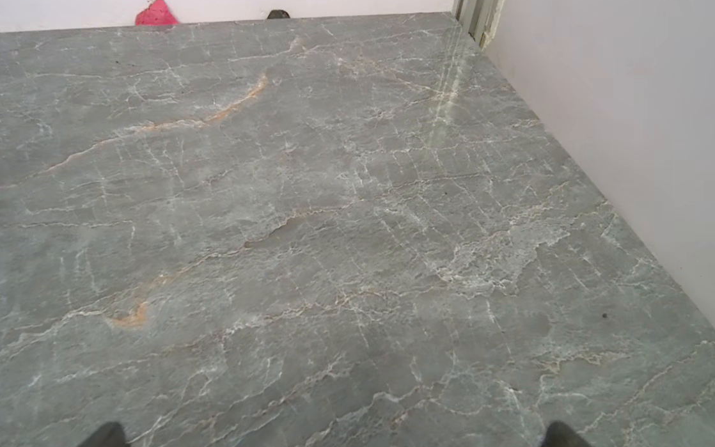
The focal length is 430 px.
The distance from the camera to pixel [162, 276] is 232 mm.
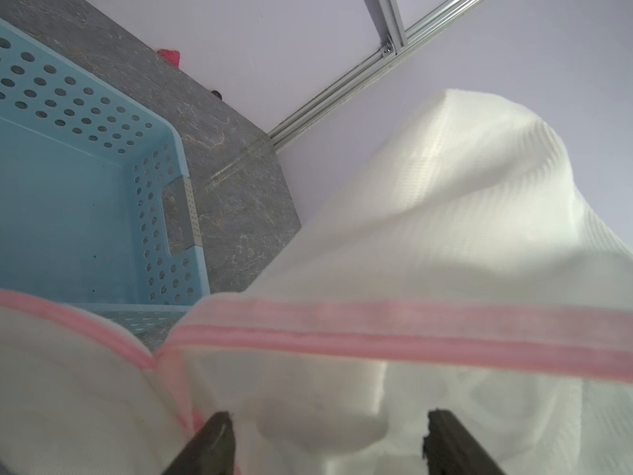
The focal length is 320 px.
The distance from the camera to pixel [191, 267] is 314 mm.
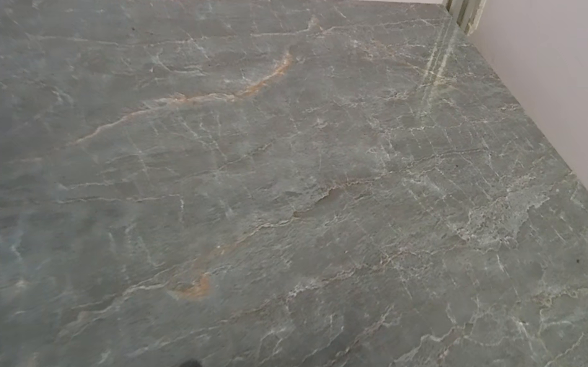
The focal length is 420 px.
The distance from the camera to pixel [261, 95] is 356 mm.
